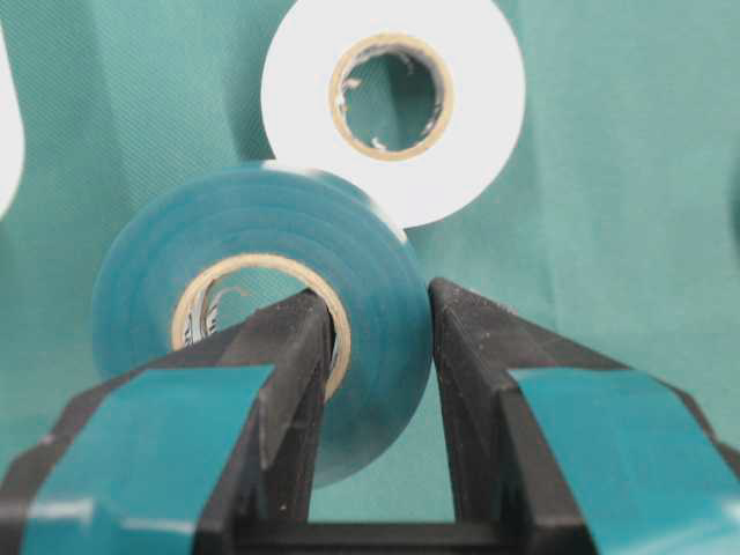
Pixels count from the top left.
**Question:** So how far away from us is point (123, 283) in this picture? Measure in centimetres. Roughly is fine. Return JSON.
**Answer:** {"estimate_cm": 14}

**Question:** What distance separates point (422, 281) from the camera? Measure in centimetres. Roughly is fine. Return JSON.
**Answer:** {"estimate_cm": 14}

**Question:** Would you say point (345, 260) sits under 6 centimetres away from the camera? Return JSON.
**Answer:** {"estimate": false}

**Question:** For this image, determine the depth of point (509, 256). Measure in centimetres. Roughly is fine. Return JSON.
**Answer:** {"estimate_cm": 24}

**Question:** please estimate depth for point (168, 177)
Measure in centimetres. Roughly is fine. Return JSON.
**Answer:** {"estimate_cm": 24}

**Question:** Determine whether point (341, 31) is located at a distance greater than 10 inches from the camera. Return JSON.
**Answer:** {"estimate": false}

